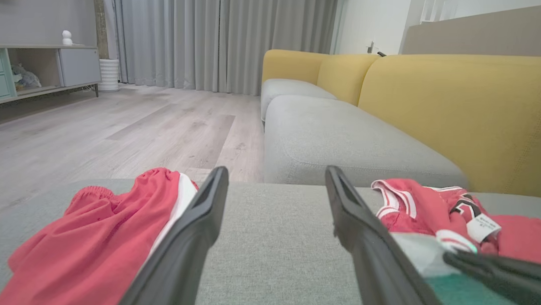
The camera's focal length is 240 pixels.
- Which one's further back, point (215, 36) or point (227, 231)?
- Point (215, 36)
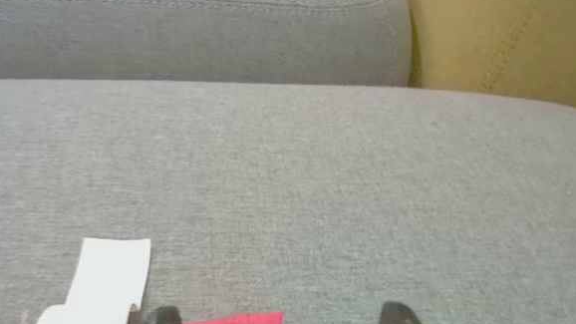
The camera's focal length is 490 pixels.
- Which one's further back, point (101, 69) or the white tag at (100, 294)?
- Point (101, 69)
